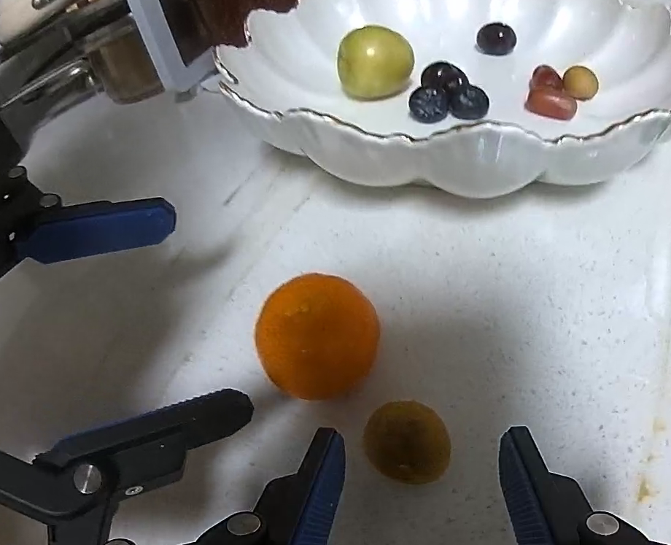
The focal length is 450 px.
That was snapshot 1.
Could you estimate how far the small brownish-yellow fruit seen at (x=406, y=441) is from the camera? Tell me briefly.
Around 0.126 meters.
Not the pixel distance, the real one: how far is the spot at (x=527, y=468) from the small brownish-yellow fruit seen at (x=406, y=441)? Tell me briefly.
I get 0.044 meters.
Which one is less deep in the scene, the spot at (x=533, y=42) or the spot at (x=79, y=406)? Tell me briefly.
The spot at (x=79, y=406) is the nearer one.
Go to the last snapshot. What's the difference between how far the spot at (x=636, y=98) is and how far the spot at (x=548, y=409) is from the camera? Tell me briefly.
I'd say 0.073 meters.
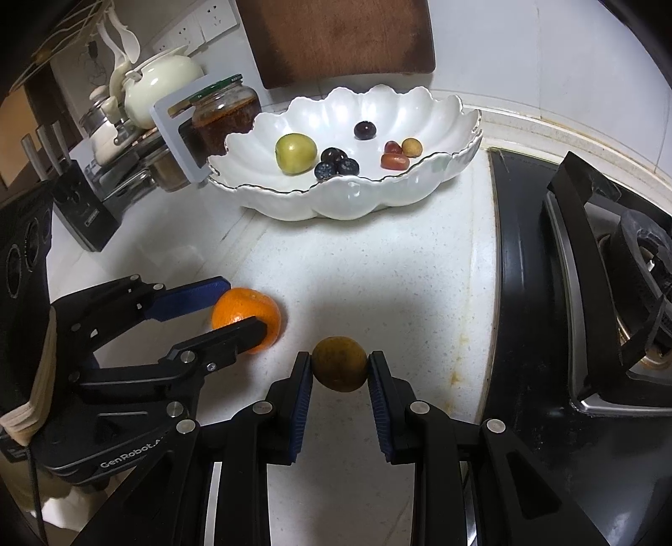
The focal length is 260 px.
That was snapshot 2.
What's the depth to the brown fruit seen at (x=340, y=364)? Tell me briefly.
The depth is 0.108 meters.
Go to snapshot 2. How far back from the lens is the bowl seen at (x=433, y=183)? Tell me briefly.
I'd say 0.163 meters.
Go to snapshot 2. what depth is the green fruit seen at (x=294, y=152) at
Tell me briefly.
Somewhere near 0.246 meters.
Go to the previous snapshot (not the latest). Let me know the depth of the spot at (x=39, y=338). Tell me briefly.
Looks like 0.232 meters.
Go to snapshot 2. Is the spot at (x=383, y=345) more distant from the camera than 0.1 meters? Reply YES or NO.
YES
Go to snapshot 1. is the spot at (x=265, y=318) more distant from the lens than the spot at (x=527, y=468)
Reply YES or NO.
YES
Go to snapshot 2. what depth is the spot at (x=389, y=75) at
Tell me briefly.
Estimated at 0.270 meters.
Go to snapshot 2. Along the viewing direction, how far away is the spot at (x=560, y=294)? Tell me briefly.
It's about 0.135 meters away.
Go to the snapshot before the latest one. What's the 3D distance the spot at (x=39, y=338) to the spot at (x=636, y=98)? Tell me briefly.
Just about 0.388 meters.
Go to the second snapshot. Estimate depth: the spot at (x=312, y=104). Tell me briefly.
I'd say 0.305 meters.
